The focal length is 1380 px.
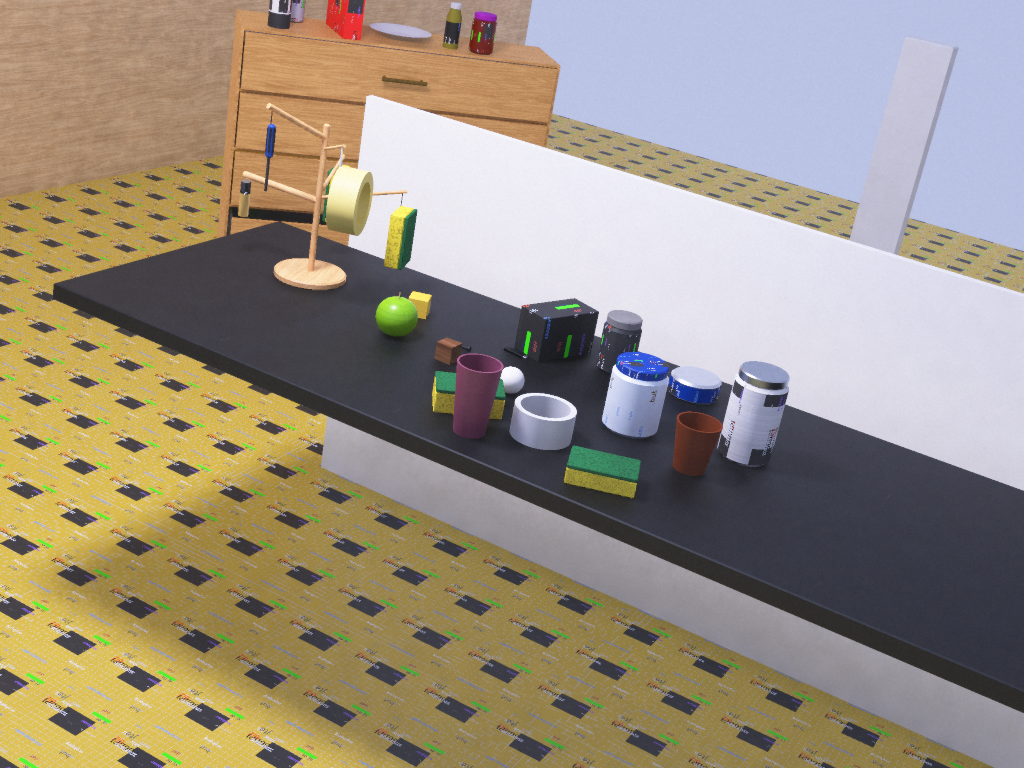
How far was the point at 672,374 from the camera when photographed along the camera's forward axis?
7.515 ft

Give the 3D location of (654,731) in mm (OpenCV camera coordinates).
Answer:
(263, 641, 2554)

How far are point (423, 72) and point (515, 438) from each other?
204.3 cm

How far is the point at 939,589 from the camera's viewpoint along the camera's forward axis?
72.42 inches

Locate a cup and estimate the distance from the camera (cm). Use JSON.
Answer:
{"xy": [475, 393], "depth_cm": 198.3}

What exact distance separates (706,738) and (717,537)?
2.717ft

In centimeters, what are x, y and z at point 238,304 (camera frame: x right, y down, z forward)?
(-46.2, -13.4, 234.1)

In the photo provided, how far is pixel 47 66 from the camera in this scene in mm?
4589

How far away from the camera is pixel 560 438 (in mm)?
2027

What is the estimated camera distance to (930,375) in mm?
2480

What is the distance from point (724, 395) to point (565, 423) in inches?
16.48

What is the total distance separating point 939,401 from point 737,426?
600 mm

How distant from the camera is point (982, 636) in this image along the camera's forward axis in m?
1.747

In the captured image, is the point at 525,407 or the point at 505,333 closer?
the point at 525,407

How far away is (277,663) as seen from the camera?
255.3cm

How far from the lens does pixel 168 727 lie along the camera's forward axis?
92.21 inches

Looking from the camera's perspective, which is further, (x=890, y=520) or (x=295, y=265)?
(x=295, y=265)

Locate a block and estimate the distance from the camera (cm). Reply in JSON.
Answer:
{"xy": [421, 303], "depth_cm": 240.8}

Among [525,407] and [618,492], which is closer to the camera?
[618,492]
